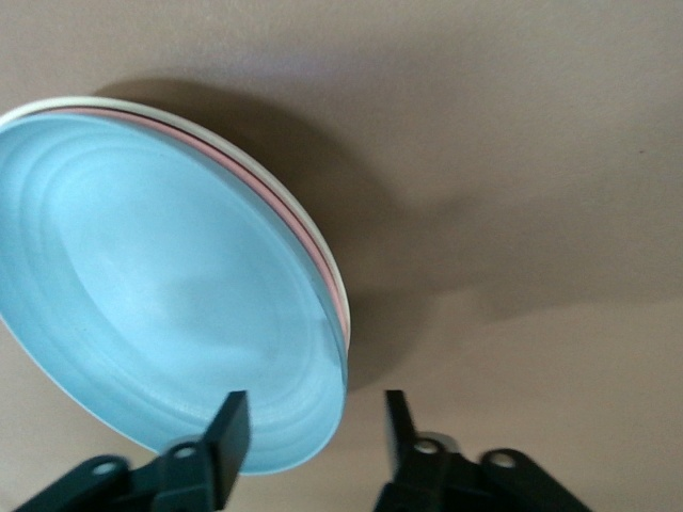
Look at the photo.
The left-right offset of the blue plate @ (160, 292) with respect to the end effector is 9.1 cm left.
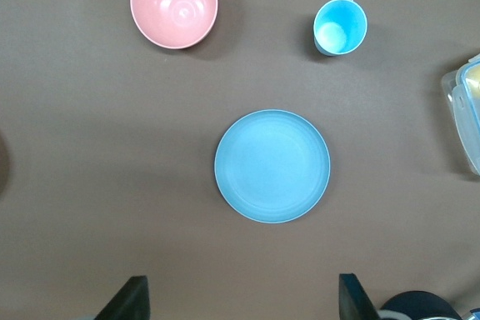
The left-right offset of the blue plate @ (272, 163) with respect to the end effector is 2.6 cm right.
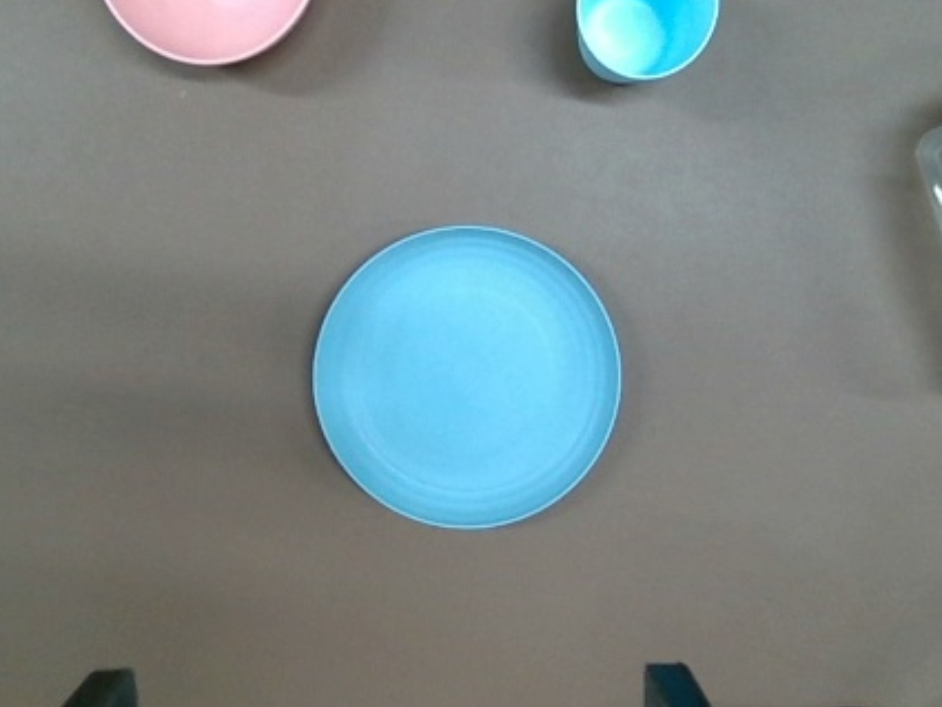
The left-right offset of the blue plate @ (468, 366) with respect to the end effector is 2.6 cm right.
